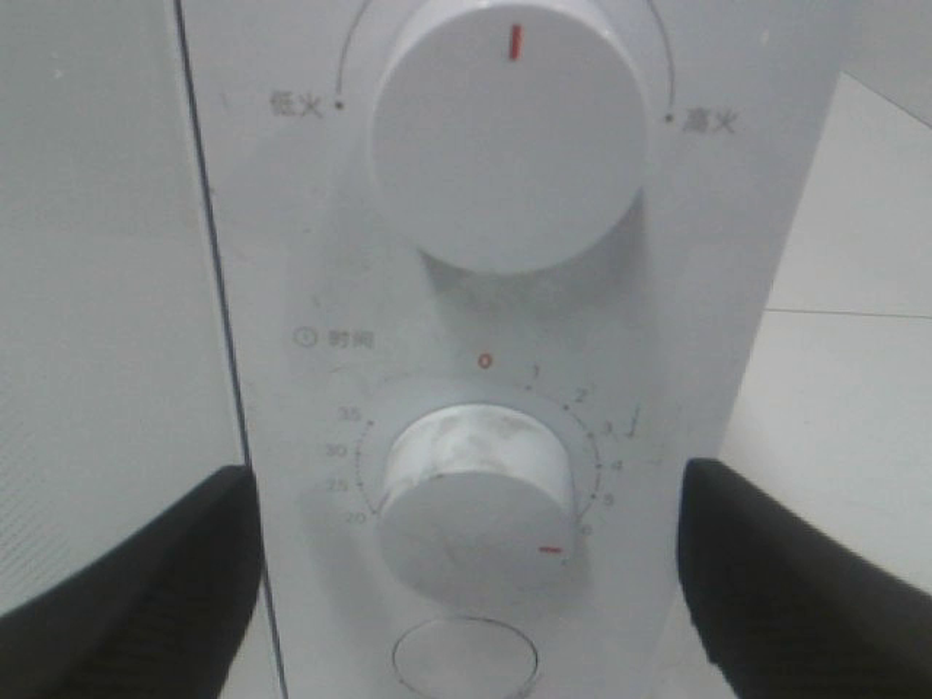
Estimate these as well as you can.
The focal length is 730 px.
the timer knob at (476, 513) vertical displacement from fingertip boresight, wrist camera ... down by 0.4cm
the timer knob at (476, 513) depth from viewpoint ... 12.6cm
